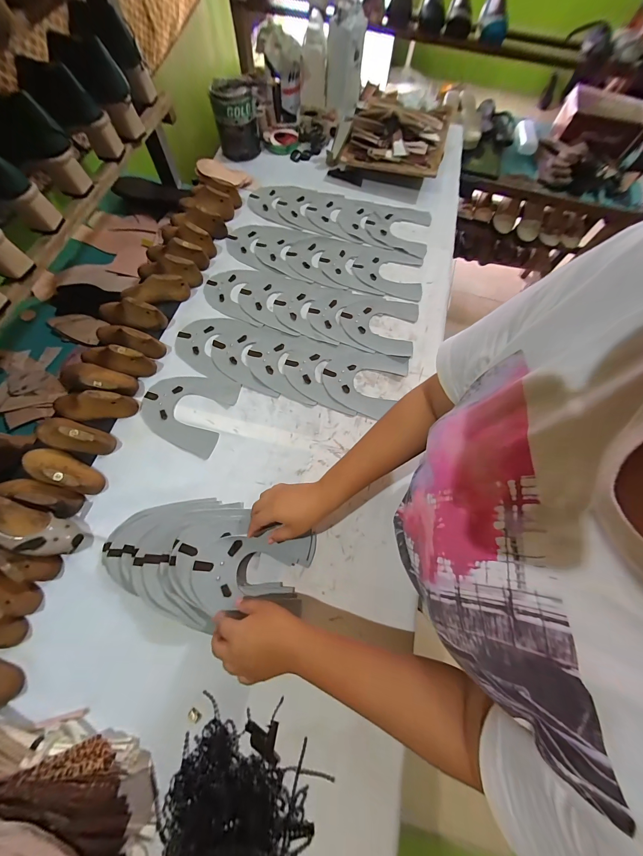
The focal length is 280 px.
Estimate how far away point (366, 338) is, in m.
0.614
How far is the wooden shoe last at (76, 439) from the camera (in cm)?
48.0
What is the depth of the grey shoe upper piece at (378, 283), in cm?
67.0
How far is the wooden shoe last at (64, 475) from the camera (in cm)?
45.9
